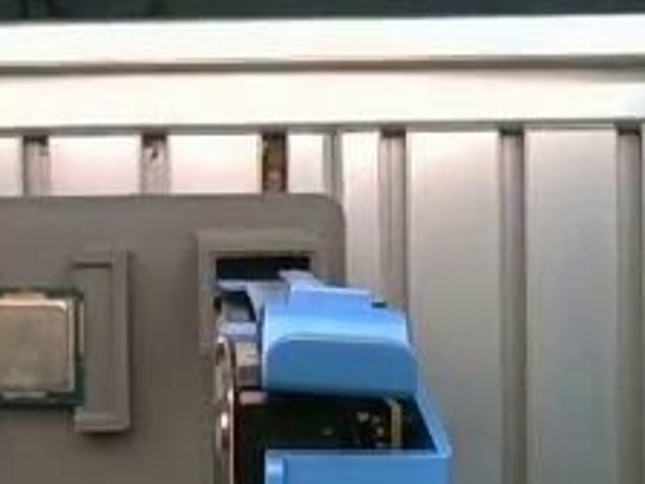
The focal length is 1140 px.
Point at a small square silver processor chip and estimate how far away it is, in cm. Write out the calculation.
Position in the image: (24, 329)
Edges: (25, 292), (25, 401)
Span in pixels = 401 - 292 = 109 px
Actual span: about 3.5 cm
Distance = focal length * actual span / span in pixels = 1140 * 3.5 / 109 = 36.6 cm
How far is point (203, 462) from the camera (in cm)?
37.5
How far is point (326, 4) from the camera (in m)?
1.228
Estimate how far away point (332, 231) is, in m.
0.375
